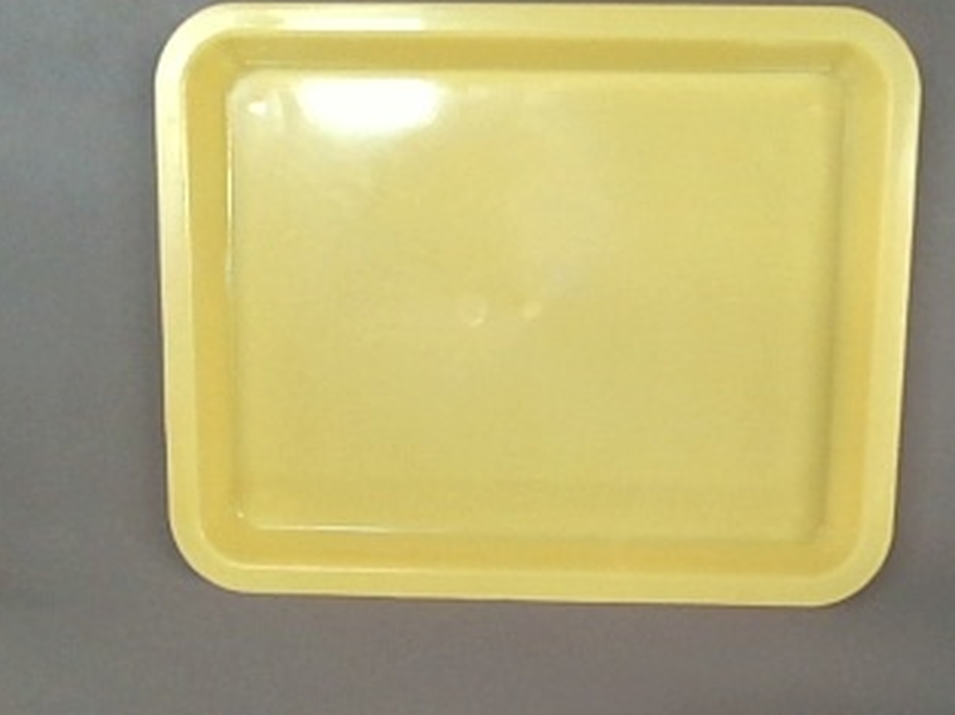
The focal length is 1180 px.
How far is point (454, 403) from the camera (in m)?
0.561
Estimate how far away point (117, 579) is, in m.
0.583
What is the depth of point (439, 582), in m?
0.549
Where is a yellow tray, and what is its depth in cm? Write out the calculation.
Pixel: (530, 582)
Edges: (162, 297), (907, 309)
Size in pixels = sqrt((907 - 162)^2 + (309 - 297)^2) = 745 px
Physical size ≈ 33.4 cm
Depth = focal length * physical size / size in pixels = 1180 * 33.4 / 745 = 52.9 cm
